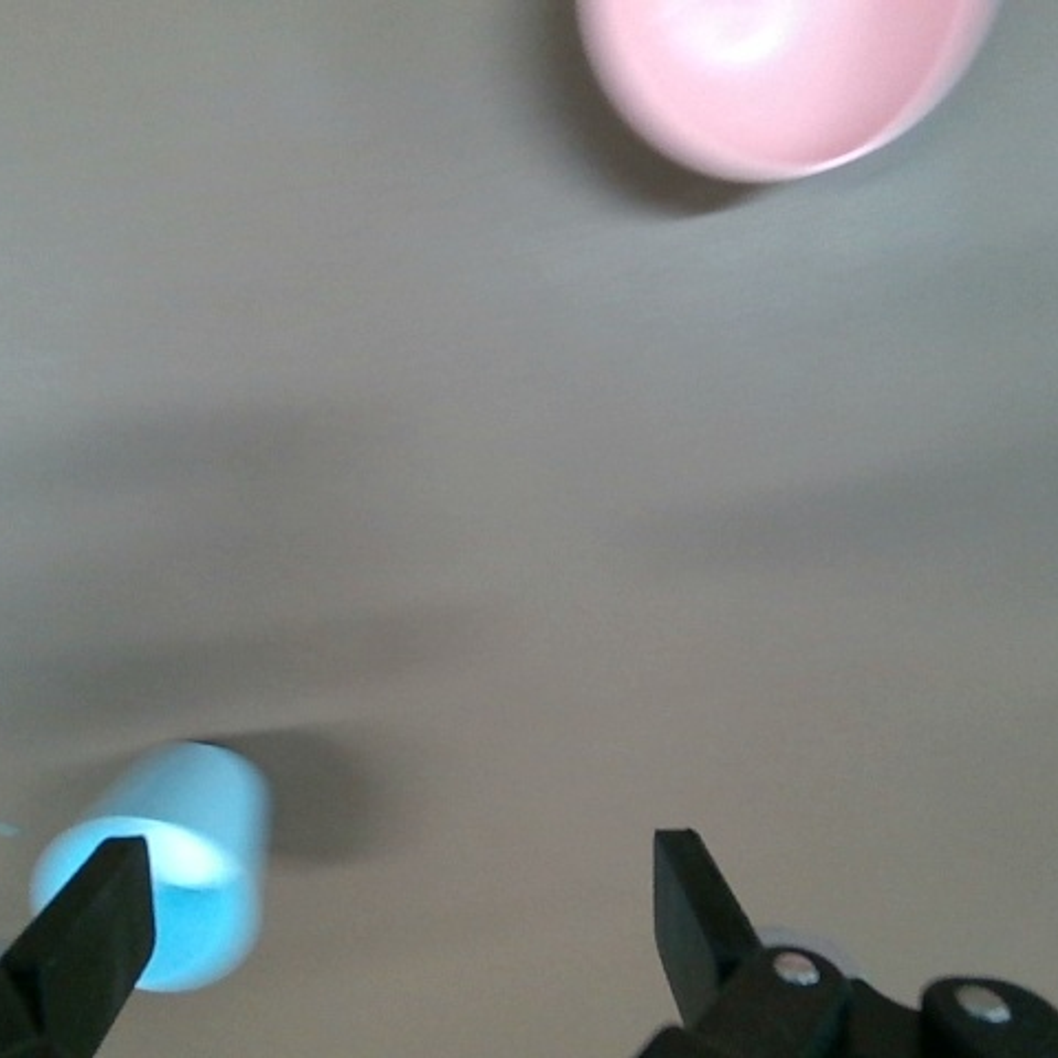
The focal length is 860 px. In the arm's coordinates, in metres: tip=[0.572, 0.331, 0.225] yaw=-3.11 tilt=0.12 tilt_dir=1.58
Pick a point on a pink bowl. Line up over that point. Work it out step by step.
Pink bowl: at (750, 89)
Spot straight below the gripper: (435, 548)
Error right in the picture ~ 0.123 m
Error up in the picture ~ 0.184 m
Picture right, in the arm's axes = (cos(yaw), sin(yaw)) = (cos(-3.11), sin(-3.11)) = (-1.000, -0.032)
Picture up, in the arm's axes = (-sin(yaw), cos(yaw)) = (0.032, -1.000)
Move = error right * picture right + error up * picture up = 0.123 * (-1.000, -0.032) + 0.184 * (0.032, -1.000) = (-0.117, -0.188) m
New position = tip + move = (0.572, 0.331) + (-0.117, -0.188) = (0.455, 0.143) m
Length of the move = sqrt((-0.117)**2 + (-0.188)**2) = 0.221 m
Already lined up (within 0.02 m)? 0.221 >= 0.02, so no
